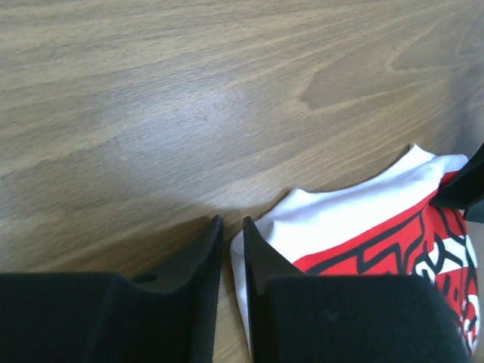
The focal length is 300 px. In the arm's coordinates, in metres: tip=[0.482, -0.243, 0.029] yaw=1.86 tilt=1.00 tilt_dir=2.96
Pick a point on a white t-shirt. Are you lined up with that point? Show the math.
White t-shirt: at (379, 226)
Spot straight below the gripper: (223, 220)
Gap right in the image ≈ 0.110 m
Gap up in the image ≈ -0.012 m
Image right, in the arm's axes = (cos(yaw), sin(yaw)) = (cos(1.86), sin(1.86)) = (-0.285, 0.958)
Image up, in the arm's axes = (-sin(yaw), cos(yaw)) = (-0.958, -0.285)
Move = gap right × image right + gap up × image up = 0.110 × (-0.285, 0.958) + (-0.012) × (-0.958, -0.285) = (-0.020, 0.109) m
New position = tip + move = (0.482, -0.243) + (-0.020, 0.109) = (0.462, -0.134) m
Length of the move = √((-0.020)² + 0.109²) = 0.111 m
Lined up (within 0.02 m)? 0.111 ≥ 0.02, so no
